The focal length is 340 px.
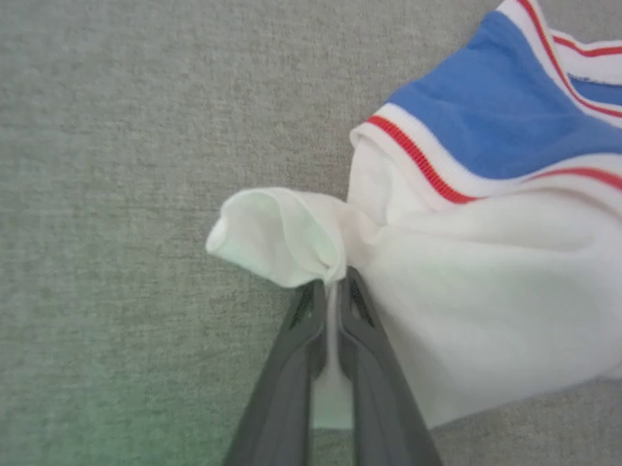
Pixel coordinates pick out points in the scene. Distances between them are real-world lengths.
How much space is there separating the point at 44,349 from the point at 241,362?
0.044 m

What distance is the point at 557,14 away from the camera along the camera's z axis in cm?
15.1

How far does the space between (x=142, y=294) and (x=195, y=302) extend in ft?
0.041

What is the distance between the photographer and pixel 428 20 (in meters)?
0.127

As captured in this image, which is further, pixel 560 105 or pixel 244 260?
pixel 560 105

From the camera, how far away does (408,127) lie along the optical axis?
105 mm

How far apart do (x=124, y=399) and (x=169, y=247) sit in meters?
0.037

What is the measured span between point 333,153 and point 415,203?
0.097 ft

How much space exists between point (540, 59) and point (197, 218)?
13.8 centimetres

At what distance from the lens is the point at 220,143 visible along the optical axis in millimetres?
98

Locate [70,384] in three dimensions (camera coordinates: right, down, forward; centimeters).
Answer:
(-5.5, 3.5, 8.1)

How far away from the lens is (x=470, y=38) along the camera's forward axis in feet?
0.425

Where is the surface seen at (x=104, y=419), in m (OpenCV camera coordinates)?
(-0.048, 0.043, 0.081)

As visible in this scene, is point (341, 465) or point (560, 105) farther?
point (560, 105)

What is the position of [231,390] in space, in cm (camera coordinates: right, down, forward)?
(-2.0, 4.0, 8.7)

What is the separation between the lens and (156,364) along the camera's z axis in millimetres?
85

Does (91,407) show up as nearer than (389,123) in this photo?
Yes

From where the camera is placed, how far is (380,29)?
120 mm

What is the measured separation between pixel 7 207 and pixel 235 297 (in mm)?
58

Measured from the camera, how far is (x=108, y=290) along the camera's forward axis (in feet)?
0.281

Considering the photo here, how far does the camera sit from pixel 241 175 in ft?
0.318
